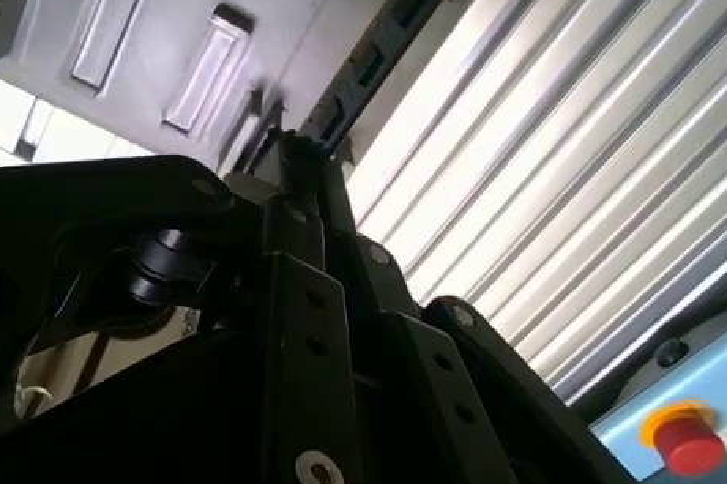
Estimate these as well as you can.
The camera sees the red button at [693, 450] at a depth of 30.3 centimetres.
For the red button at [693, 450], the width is 2.7 centimetres.
